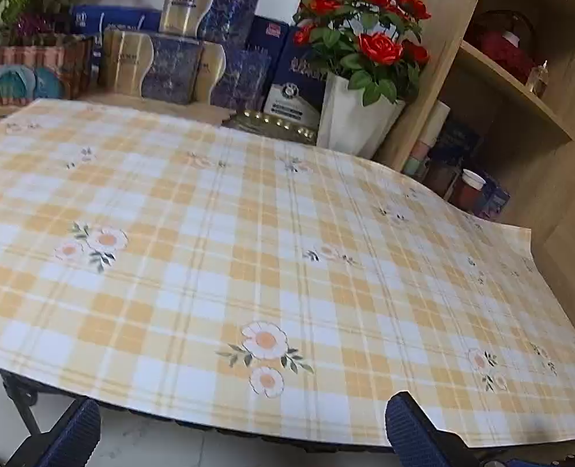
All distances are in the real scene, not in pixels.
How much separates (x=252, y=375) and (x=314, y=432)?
62mm

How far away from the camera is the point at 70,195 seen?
338 mm

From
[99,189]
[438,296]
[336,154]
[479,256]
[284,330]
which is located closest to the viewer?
[284,330]

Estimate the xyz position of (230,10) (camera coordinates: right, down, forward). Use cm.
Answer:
(-11.0, -53.4, 71.4)

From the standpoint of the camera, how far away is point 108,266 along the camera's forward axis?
10.92 inches

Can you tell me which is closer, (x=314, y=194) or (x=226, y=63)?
(x=314, y=194)

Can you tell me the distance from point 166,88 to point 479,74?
2.655 ft

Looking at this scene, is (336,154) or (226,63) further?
(226,63)

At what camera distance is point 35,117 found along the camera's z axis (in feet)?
1.575

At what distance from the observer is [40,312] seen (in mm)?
214

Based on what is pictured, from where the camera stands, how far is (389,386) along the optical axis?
0.281 metres

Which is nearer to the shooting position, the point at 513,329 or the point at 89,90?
the point at 513,329

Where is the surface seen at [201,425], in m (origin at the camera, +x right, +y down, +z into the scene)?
(-0.054, 0.123, 0.199)

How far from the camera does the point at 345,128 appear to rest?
72.0 centimetres

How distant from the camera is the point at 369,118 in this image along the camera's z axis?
0.698m

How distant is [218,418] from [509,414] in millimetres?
326

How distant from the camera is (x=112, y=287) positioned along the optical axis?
0.855 feet

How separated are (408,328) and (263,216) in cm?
21.2

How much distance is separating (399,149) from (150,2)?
0.789 metres

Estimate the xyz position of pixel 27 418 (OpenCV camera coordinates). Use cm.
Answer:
(-35.7, 24.4, 34.1)

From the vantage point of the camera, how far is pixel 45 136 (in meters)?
0.433

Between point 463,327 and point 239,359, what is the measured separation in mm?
302

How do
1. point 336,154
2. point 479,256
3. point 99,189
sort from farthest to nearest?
point 336,154
point 479,256
point 99,189
